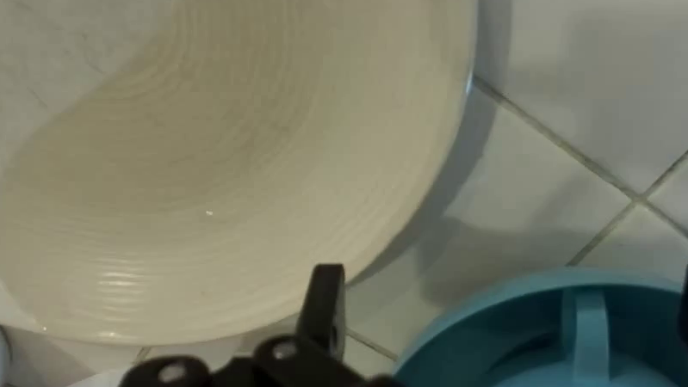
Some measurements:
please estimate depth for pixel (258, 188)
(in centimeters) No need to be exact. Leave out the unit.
21
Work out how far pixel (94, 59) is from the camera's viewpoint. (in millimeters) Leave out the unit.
200
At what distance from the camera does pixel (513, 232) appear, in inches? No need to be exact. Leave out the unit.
9
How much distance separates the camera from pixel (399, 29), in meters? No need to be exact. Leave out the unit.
0.18
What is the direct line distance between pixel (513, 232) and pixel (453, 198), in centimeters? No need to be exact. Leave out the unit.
3
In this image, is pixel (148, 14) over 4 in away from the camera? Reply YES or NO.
YES.
